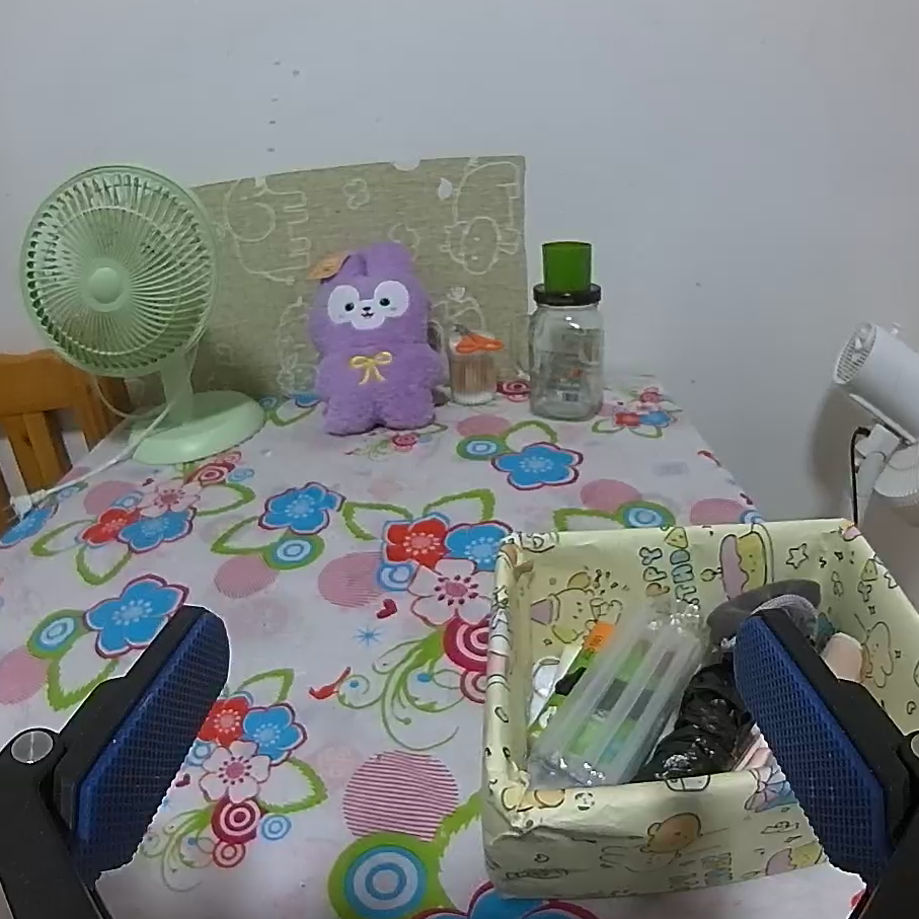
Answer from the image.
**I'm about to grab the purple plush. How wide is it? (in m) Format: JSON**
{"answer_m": 0.126}

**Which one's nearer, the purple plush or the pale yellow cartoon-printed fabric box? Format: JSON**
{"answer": "pale yellow cartoon-printed fabric box"}

